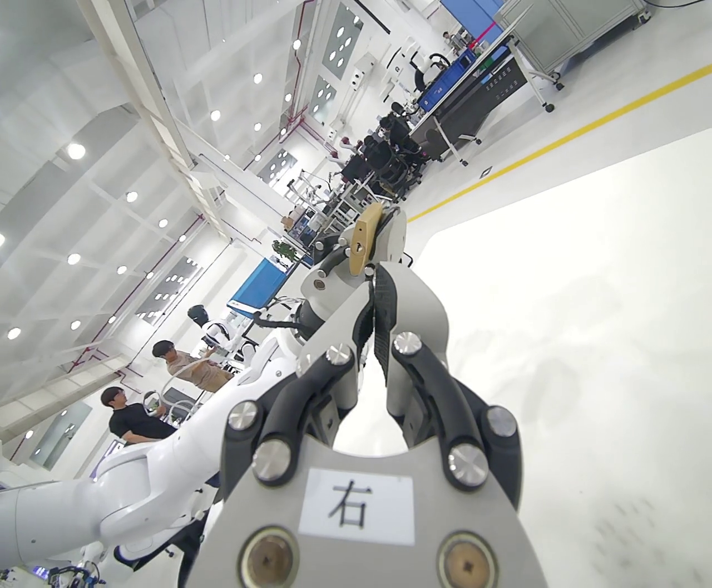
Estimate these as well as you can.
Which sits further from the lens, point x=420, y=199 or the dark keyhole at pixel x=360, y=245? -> Point x=420, y=199.
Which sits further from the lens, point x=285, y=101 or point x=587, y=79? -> Point x=285, y=101.
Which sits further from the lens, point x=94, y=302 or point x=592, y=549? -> Point x=94, y=302.
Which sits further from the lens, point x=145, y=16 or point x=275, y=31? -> Point x=275, y=31.
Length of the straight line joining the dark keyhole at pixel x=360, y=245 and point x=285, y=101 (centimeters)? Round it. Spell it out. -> Seven hundred thirty-six centimetres.
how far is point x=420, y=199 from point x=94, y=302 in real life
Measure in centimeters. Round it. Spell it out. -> Six hundred twenty-six centimetres.
